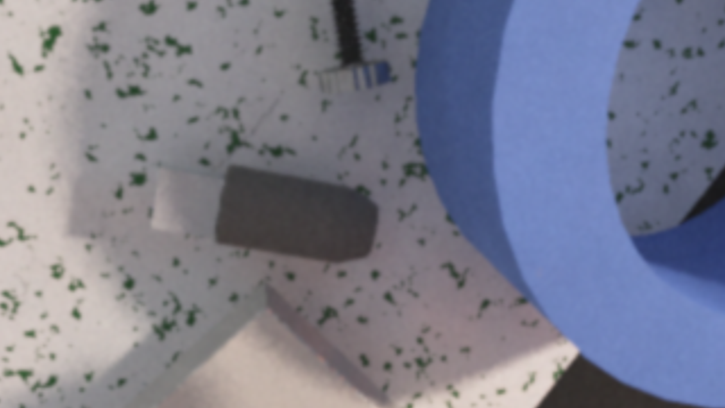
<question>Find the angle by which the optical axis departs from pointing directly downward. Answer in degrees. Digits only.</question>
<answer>18</answer>
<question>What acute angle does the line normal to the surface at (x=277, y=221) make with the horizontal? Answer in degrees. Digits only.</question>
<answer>88</answer>
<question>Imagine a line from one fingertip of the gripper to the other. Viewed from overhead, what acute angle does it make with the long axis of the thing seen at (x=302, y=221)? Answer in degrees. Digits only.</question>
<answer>13</answer>
